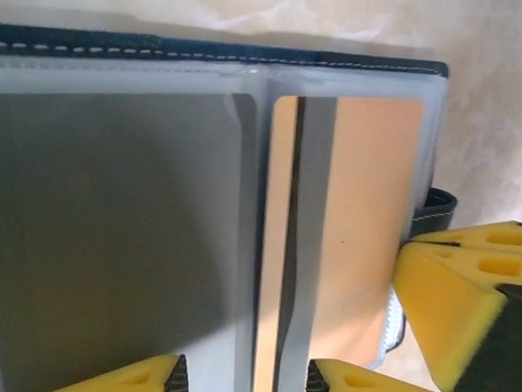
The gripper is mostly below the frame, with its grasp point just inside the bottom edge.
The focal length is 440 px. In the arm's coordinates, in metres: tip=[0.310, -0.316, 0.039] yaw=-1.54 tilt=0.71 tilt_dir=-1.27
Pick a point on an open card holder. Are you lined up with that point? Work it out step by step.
Open card holder: pixel (173, 44)
Going straight down, the gripper lands at: (214, 352)
Offset right in the picture ≈ -0.003 m
Offset up in the picture ≈ 0.067 m
Picture right, in the arm's axes = (cos(yaw), sin(yaw)) = (cos(-1.54), sin(-1.54)) = (0.031, -1.000)
Picture up, in the arm's axes = (-sin(yaw), cos(yaw)) = (1.000, 0.031)
Move = offset right × picture right + offset up × picture up = -0.003 × (0.031, -1.000) + 0.067 × (1.000, 0.031) = (0.067, 0.005) m
Goal = tip + move = (0.310, -0.316) + (0.067, 0.005) = (0.377, -0.311) m
Length of the move = √(0.067² + 0.005²) = 0.067 m
Lined up (within 0.02 m)? 0.067 ≥ 0.02, so no
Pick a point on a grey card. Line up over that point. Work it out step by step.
Grey card: pixel (106, 247)
Going straight down, the gripper lands at: (214, 352)
Offset right in the picture ≈ -0.023 m
Offset up in the picture ≈ 0.031 m
Picture right, in the arm's axes = (cos(yaw), sin(yaw)) = (cos(-1.54), sin(-1.54)) = (0.031, -1.000)
Picture up, in the arm's axes = (-sin(yaw), cos(yaw)) = (1.000, 0.031)
Move = offset right × picture right + offset up × picture up = -0.023 × (0.031, -1.000) + 0.031 × (1.000, 0.031) = (0.030, 0.024) m
Goal = tip + move = (0.310, -0.316) + (0.030, 0.024) = (0.340, -0.292) m
Length of the move = √(0.030² + 0.024²) = 0.038 m
Lined up before the move (within 0.02 m)? 0.038 ≥ 0.02, so no
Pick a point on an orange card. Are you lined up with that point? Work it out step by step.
Orange card: pixel (370, 224)
Going straight down, the gripper lands at: (214, 352)
Offset right in the picture ≈ 0.053 m
Offset up in the picture ≈ 0.021 m
Picture right, in the arm's axes = (cos(yaw), sin(yaw)) = (cos(-1.54), sin(-1.54)) = (0.031, -1.000)
Picture up, in the arm's axes = (-sin(yaw), cos(yaw)) = (1.000, 0.031)
Move = offset right × picture right + offset up × picture up = 0.053 × (0.031, -1.000) + 0.021 × (1.000, 0.031) = (0.023, -0.052) m
Goal = tip + move = (0.310, -0.316) + (0.023, -0.052) = (0.333, -0.368) m
Length of the move = √(0.023² + (-0.052)²) = 0.057 m
Lined up (within 0.02 m)? 0.057 ≥ 0.02, so no
